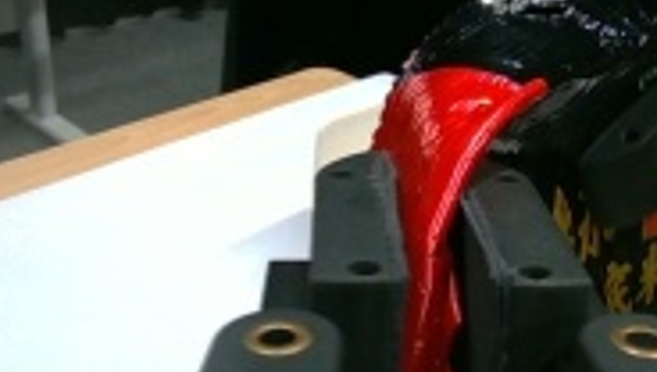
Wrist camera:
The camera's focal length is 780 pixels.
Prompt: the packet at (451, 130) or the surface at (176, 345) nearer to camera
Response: The packet at (451, 130).

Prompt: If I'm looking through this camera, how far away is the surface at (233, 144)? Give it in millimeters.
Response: 595 mm.

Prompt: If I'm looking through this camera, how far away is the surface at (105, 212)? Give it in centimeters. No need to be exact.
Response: 50 cm.

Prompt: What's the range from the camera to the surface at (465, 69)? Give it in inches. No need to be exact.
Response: 5 in.

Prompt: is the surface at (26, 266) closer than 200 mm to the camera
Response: No.

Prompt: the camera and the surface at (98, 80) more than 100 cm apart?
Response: Yes.

